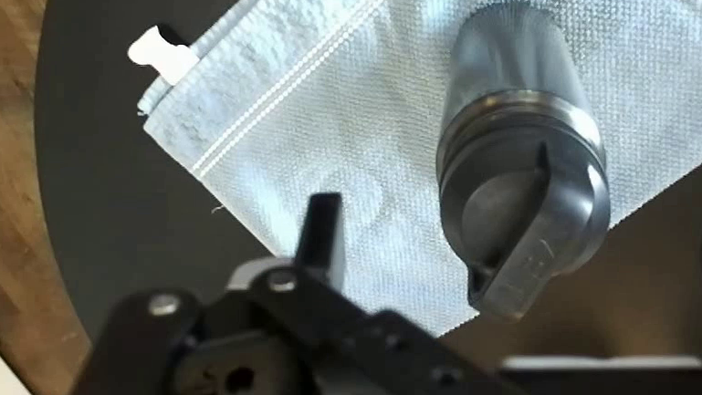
Relative to the camera, the surface at (222, 52) sits at a depth of 53.6 centimeters.
The surface at (488, 29) has a depth from the camera of 42.2 centimeters.
The straight-line distance between the surface at (84, 71) and the surface at (488, 29) is 34.7 centimeters.
Depth comparison of the surface at (84, 71) and the surface at (628, 20): the farther is the surface at (84, 71).
Measured in 3D, the distance from the surface at (266, 109) to the surface at (238, 244) is 14.1 centimeters.
In camera coordinates, the surface at (204, 137) has a depth of 57.6 centimeters.
